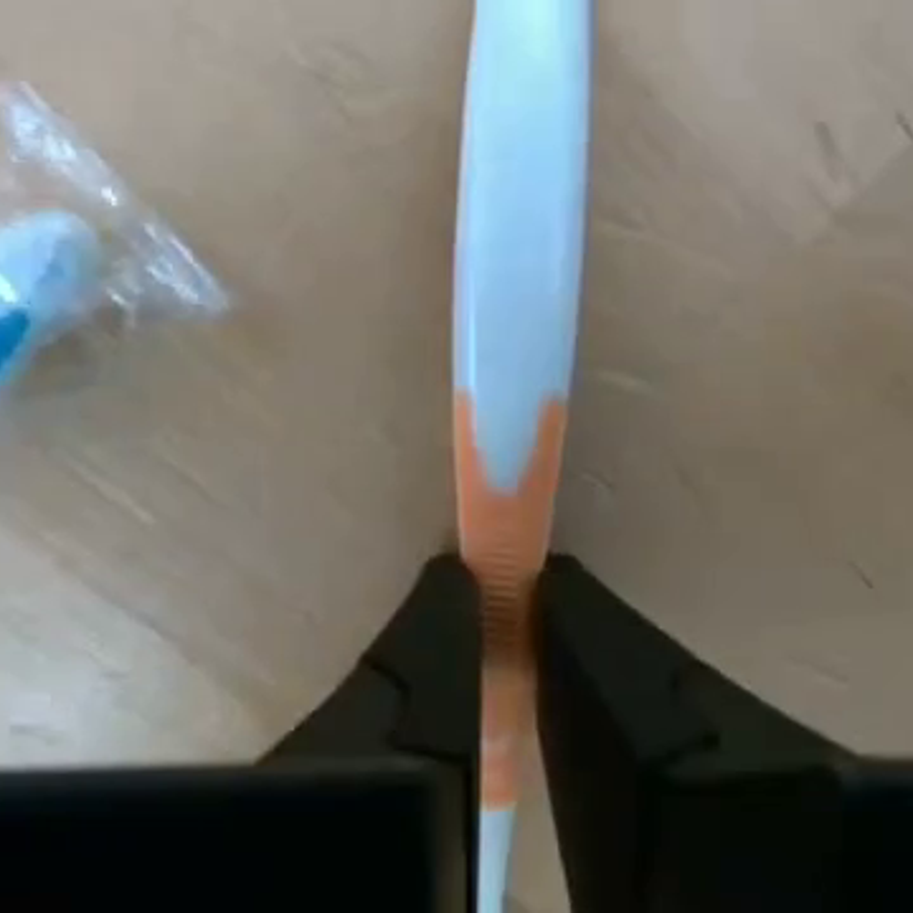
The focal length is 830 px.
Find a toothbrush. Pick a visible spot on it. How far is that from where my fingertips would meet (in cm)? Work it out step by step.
Where the fingertips would meet: at (511, 590), depth ≈ 10.9 cm
Toothbrush: at (523, 168), depth ≈ 8.1 cm
Ahead = object depth − fingertip depth = 8.1 − 10.9 = -2.8 cm
Right of the fingertips ≈ -0.1 cm
Down from the fingertips ≈ -4.6 cm
Total distance = √(ahead² + right² + down²) = √((-2.8)² + (-0.1)² + (-4.6)²) = 5.4 cm
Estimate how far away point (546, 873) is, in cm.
11.5
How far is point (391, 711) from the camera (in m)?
0.064
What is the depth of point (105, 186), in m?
0.089
